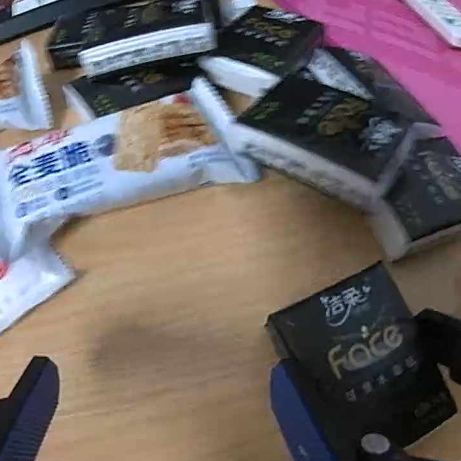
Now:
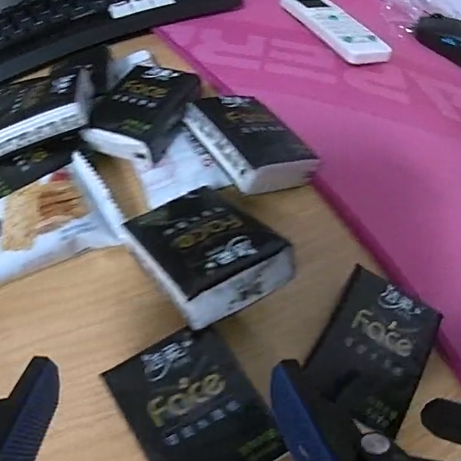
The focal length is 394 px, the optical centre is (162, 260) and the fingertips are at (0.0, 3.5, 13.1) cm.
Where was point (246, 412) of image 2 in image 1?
[420, 370]
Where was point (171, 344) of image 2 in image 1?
[351, 288]
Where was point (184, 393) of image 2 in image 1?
[365, 343]
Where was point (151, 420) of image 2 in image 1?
[332, 372]
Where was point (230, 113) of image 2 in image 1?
[359, 65]
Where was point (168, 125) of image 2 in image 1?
[296, 67]
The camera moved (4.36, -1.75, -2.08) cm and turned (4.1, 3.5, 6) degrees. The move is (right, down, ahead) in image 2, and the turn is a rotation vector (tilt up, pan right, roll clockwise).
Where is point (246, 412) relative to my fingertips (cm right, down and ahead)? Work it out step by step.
In image 1: (420, 370)
Lens distortion: too large to triangulate
Depth ≈ 13.0 cm
Right of the camera ≈ 3.0 cm
Down from the camera ≈ 5.4 cm
From the fingertips = (right, down, depth) - fingertips = (3.0, 5.4, 13.0) - (0.0, 3.5, 13.1) = (3.0, 1.9, -0.1) cm
Would closing now pinch that exact spot? no
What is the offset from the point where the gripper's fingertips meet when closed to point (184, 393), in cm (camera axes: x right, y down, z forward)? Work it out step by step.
In image 1: (365, 343)
Lens distortion: too large to triangulate
Depth ≈ 13.6 cm
Right of the camera ≈ 0.8 cm
Down from the camera ≈ 4.8 cm
From the fingertips = (right, down, depth) - fingertips = (0.8, 4.8, 13.6) - (0.0, 3.5, 13.1) = (0.8, 1.3, 0.5) cm
Would closing now pinch that exact spot? maybe
